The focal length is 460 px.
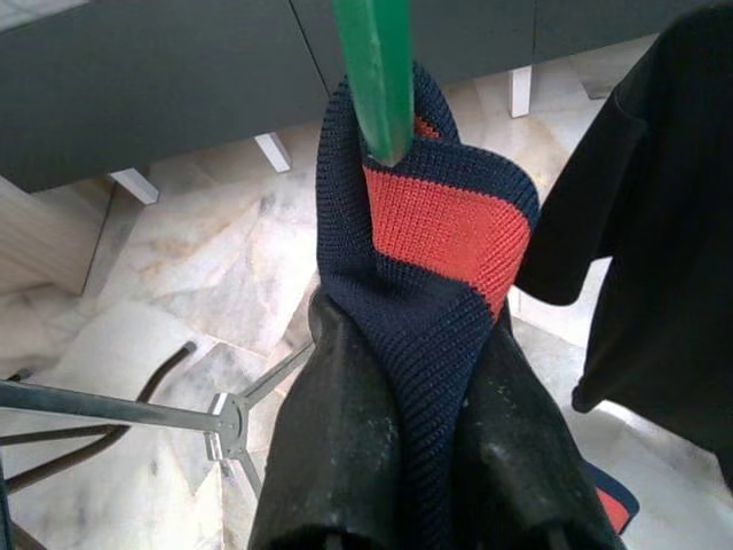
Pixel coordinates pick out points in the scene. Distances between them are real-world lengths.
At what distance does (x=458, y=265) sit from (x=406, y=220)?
1.2 centimetres

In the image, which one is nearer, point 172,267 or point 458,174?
point 458,174

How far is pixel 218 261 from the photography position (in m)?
1.06

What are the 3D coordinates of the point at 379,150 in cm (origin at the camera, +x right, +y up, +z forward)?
(0.1, 2.0, 7.2)

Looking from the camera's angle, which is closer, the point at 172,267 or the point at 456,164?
the point at 456,164

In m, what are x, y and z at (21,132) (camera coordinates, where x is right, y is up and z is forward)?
(-0.690, 0.282, 0.885)

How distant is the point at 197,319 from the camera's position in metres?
1.00

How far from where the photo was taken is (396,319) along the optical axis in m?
0.07

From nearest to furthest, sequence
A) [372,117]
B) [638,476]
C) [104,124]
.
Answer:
1. [372,117]
2. [638,476]
3. [104,124]

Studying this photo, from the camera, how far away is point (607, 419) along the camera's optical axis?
0.70 metres

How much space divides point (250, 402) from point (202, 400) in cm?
36.0

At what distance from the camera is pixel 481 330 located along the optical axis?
0.07 metres

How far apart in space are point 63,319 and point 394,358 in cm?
130.6

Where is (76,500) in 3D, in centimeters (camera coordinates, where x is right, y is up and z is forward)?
(-58.3, -43.9, 88.8)

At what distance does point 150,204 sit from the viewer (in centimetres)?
122.0

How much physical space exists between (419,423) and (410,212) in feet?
0.11

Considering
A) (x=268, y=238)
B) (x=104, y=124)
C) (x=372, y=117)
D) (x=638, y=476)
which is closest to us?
(x=372, y=117)

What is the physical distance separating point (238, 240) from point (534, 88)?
2.529 ft

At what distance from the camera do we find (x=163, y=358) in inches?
38.73

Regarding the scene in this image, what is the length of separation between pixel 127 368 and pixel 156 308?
0.472 ft

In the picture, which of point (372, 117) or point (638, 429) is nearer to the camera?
point (372, 117)

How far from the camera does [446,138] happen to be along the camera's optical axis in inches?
3.14

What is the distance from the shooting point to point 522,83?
959 mm
